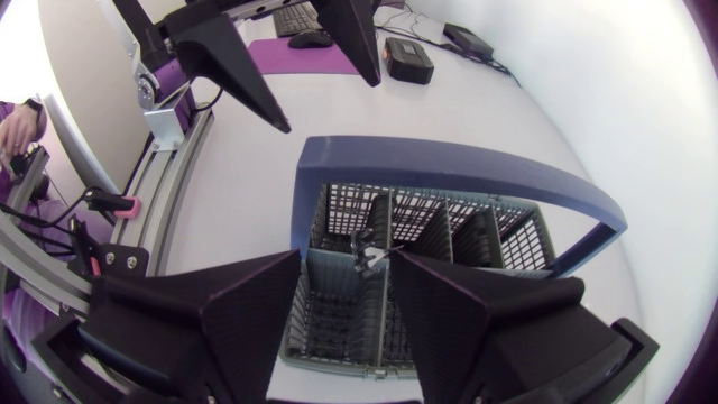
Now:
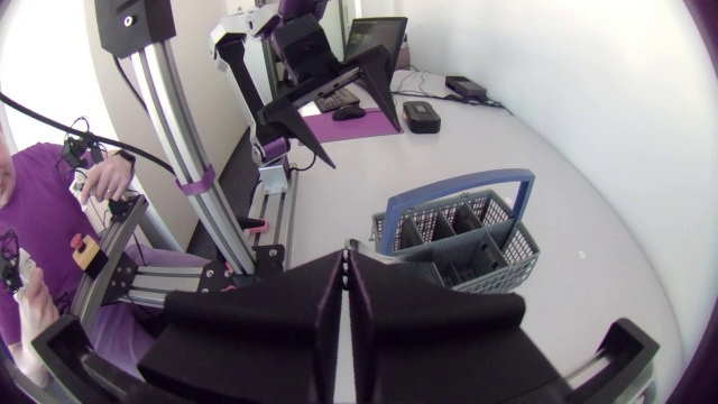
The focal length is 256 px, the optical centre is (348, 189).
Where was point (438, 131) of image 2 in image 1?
[427, 83]
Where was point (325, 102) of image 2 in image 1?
[287, 26]
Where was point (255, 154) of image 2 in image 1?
[143, 91]
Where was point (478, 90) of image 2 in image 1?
[483, 47]
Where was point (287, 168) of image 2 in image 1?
[190, 112]
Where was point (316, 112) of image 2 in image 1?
[272, 36]
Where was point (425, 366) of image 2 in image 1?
on the gripper
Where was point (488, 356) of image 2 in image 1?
on the gripper
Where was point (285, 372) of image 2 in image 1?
on the gripper
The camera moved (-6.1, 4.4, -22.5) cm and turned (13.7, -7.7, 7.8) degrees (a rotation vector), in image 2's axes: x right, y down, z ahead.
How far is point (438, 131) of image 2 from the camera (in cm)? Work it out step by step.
Same point in image 1: (427, 83)
Lens distortion: too large to triangulate
Depth ≈ 80.6 cm
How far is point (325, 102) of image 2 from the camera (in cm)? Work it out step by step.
Same point in image 1: (287, 26)
Lens distortion: too large to triangulate
Depth ≈ 106.8 cm
